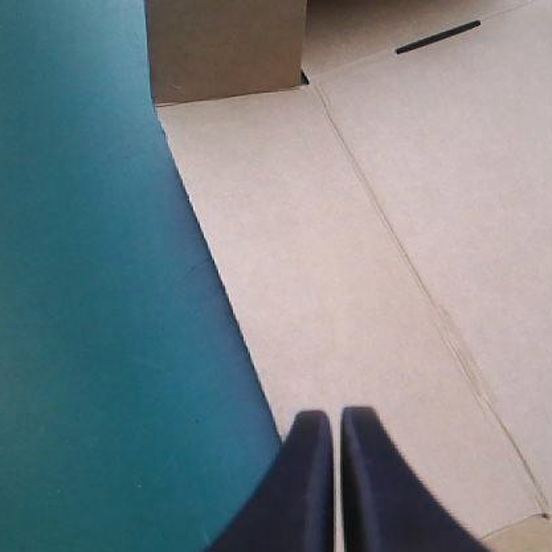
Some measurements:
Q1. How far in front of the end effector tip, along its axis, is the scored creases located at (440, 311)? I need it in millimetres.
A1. 207 mm.

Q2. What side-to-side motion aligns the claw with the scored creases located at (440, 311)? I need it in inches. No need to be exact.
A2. 2 in right.

